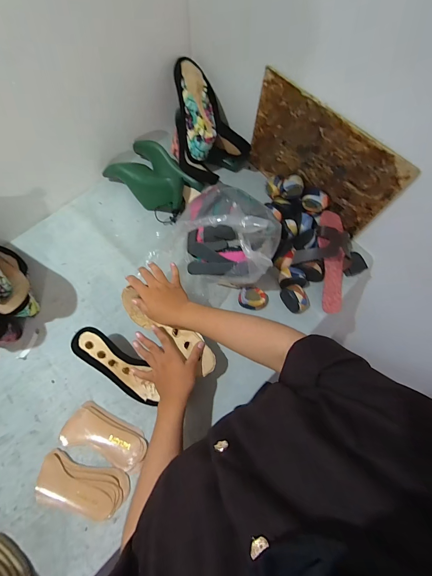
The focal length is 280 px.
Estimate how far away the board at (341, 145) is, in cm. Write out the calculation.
Opposite edges: (264, 72), (418, 177)
Physical size ≈ 43.3 cm
Apparent size = √((418 - 264)² + (177 - 72)²) = 186 px
Distance from the camera = focal length · physical size / apparent size = 280 · 43.3 / 186 = 65.2 cm
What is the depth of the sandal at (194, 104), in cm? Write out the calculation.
Opposite edges: (186, 58), (204, 161)
Physical size ≈ 26.4 cm
Apparent size = √((204 - 186)² + (161 - 58)²) = 105 px
Distance from the camera = focal length · physical size / apparent size = 280 · 26.4 / 105 = 70.4 cm
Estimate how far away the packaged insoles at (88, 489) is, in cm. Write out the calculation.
Opposite edges: (40, 469), (126, 499)
Physical size ≈ 17.5 cm
Apparent size = √((126 - 40)² + (499 - 469)²) = 91 px
Distance from the camera = focal length · physical size / apparent size = 280 · 17.5 / 91 = 53.8 cm
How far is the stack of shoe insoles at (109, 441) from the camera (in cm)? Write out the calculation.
Opposite edges: (66, 421), (145, 454)
Physical size ≈ 17.2 cm
Apparent size = √((145 - 66)² + (454 - 421)²) = 86 px
Distance from the camera = focal length · physical size / apparent size = 280 · 17.2 / 86 = 56.0 cm
